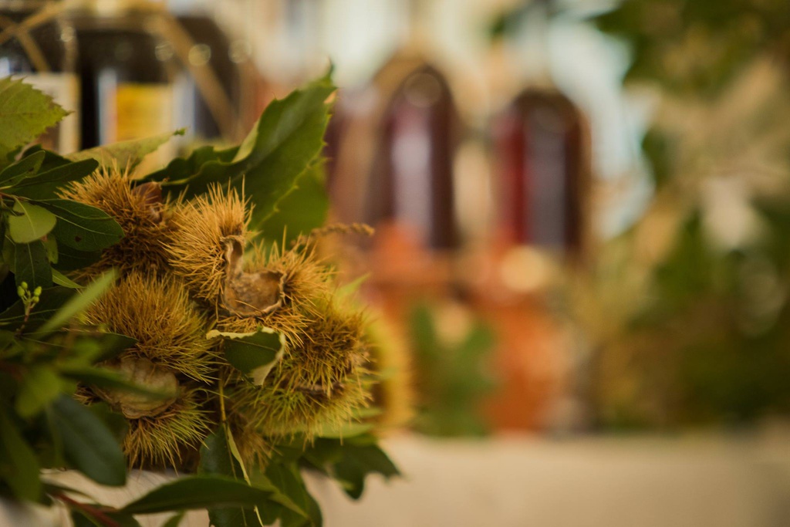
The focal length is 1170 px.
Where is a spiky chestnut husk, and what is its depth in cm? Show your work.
Location: (311, 377)
Opposite edges: (259, 430), (363, 316)
Span in pixels = √((363 − 259)² + (430 − 316)²) = 154 px
Physical span ≈ 7.4 cm
Distance = focal length × physical span / span in pixels = 1170 × 7.4 / 154 = 56.2 cm
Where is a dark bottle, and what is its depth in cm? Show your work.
Location: (417, 160)
Opposite edges: (420, 65), (420, 239)
Span in pixels = 239 − 65 = 174 px
Physical span ≈ 20.5 cm
Distance = focal length × physical span / span in pixels = 1170 × 20.5 / 174 = 137.8 cm
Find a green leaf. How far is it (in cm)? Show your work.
Location: (262, 153)
Opposite edges: (170, 193), (329, 109)
Span in pixels = √((329 − 170)² + (193 − 109)²) = 180 px
Physical span ≈ 9.2 cm
Distance = focal length × physical span / span in pixels = 1170 × 9.2 / 180 = 59.8 cm
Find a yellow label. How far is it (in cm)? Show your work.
Location: (145, 118)
Opposite edges: (135, 84), (160, 167)
Span in pixels = √((160 − 135)² + (167 − 84)²) = 87 px
Physical span ≈ 5.7 cm
Distance = focal length × physical span / span in pixels = 1170 × 5.7 / 87 = 76.7 cm
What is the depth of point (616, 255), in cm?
153.7
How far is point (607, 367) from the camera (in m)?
1.46
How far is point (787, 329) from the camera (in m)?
1.42
